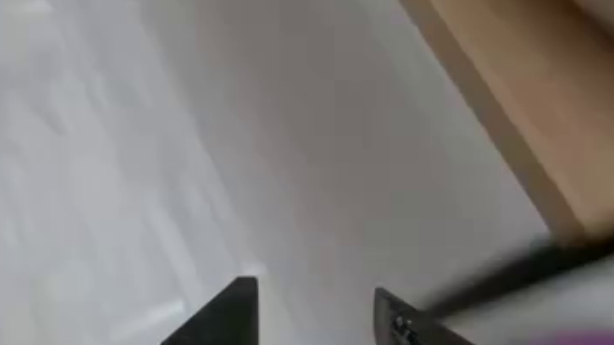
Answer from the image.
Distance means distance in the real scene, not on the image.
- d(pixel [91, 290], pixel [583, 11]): 8.7 inches.
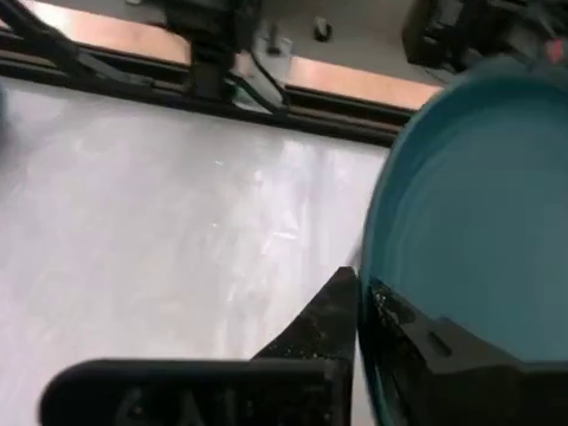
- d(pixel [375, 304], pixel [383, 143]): 15.4 inches.
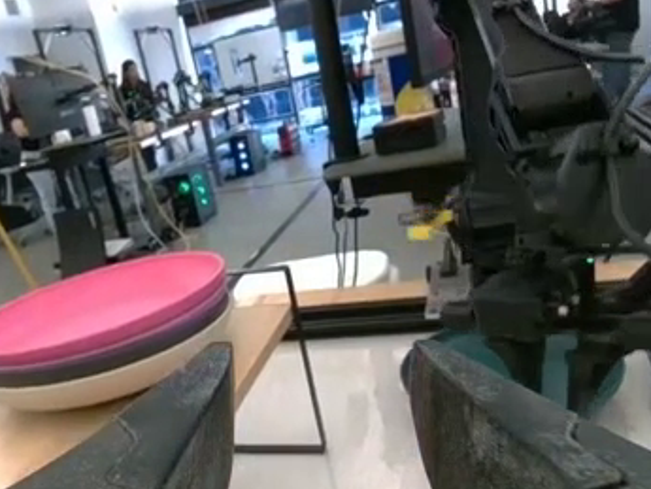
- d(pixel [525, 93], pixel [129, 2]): 213.5 inches.
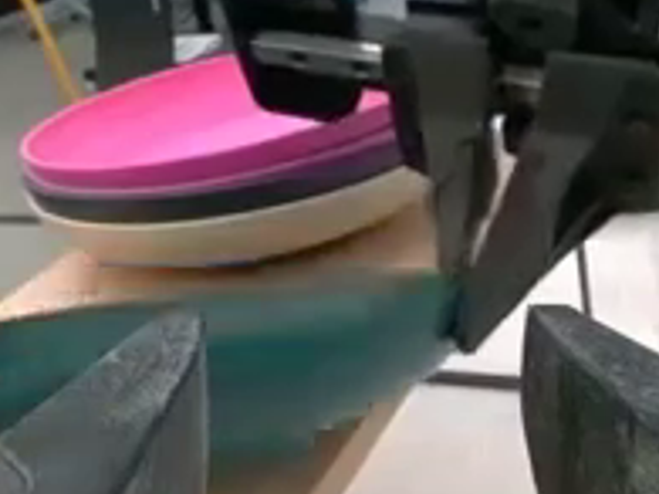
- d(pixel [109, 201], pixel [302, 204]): 2.9 inches.
